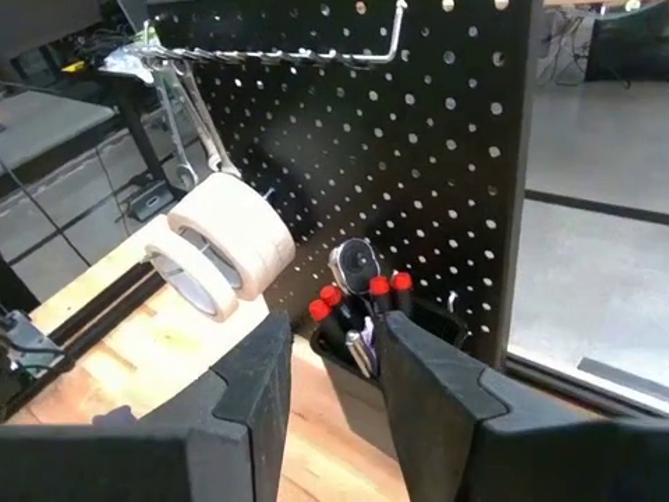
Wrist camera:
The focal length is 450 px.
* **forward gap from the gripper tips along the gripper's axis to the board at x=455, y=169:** 17.5 centimeters
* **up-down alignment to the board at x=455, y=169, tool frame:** 0.7 centimeters up
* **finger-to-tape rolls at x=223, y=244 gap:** 27.6 centimeters
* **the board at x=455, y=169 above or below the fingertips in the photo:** above
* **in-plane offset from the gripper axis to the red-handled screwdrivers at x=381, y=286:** 5.4 centimeters right, 8.9 centimeters down
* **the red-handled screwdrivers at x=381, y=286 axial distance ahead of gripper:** 21.5 centimeters
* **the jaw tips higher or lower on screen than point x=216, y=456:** higher
